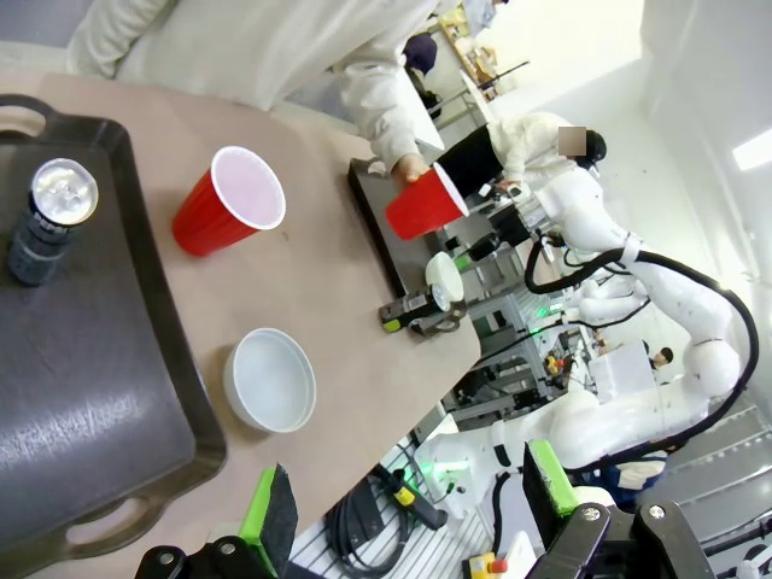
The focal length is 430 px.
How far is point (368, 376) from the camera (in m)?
0.657
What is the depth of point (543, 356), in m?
2.246
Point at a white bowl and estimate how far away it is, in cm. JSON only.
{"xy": [269, 379], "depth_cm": 47.5}
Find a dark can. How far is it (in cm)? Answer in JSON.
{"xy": [430, 300], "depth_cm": 72.3}
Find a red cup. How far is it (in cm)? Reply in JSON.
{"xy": [221, 202], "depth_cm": 36.5}
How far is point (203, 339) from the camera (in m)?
0.419
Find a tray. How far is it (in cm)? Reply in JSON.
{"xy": [109, 422], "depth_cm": 29.9}
